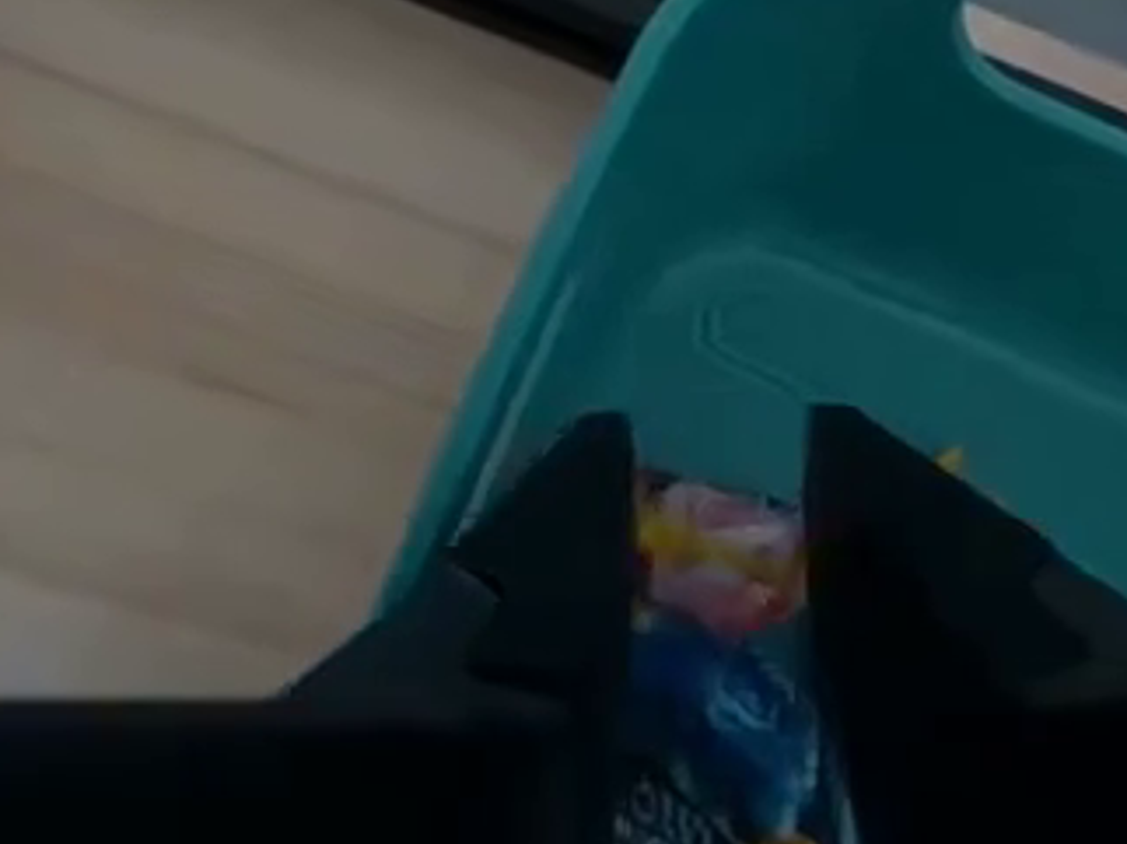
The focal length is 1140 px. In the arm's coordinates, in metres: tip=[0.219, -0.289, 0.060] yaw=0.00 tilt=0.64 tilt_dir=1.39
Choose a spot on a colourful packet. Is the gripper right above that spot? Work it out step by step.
Colourful packet: pixel (712, 586)
Spot straight below the gripper: (590, 498)
Error right in the picture: about 0.015 m
Error up in the picture: about -0.013 m
Picture right, in the arm's axes = (cos(yaw), sin(yaw)) = (cos(0.00), sin(0.00)) = (1.000, 0.000)
Picture up, in the arm's axes = (-sin(yaw), cos(yaw)) = (0.000, 1.000)
Move = error right * picture right + error up * picture up = 0.015 * (1.000, 0.000) + (-0.013) * (0.000, 1.000) = (0.015, -0.013) m
Goal = tip + move = (0.219, -0.289) + (0.015, -0.013) = (0.234, -0.302) m
Distance to move = sqrt(0.015^2 + (-0.013)^2) = 0.01985 m
Lined up (within 0.02 m)? 0.01985 < 0.02, so yes
